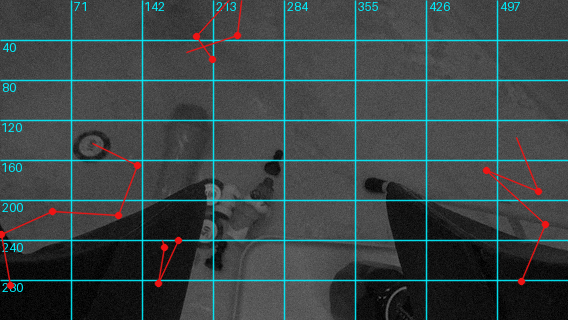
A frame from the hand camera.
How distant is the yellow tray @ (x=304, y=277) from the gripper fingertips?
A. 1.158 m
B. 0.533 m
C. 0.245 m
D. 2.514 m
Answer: C.
